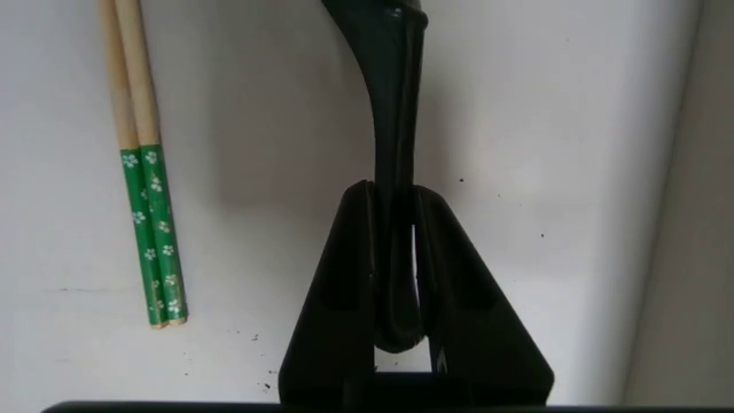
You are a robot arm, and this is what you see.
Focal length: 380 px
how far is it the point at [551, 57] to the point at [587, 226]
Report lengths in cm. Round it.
7 cm

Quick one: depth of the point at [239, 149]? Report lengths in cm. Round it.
15 cm

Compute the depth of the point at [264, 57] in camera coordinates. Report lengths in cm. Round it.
15 cm

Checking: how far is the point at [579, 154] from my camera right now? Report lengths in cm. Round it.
16 cm

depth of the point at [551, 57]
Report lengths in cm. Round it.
15 cm

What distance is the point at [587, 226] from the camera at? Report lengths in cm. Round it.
17 cm

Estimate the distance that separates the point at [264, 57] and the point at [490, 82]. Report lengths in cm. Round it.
9 cm

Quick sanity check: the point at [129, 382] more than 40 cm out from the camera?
nope

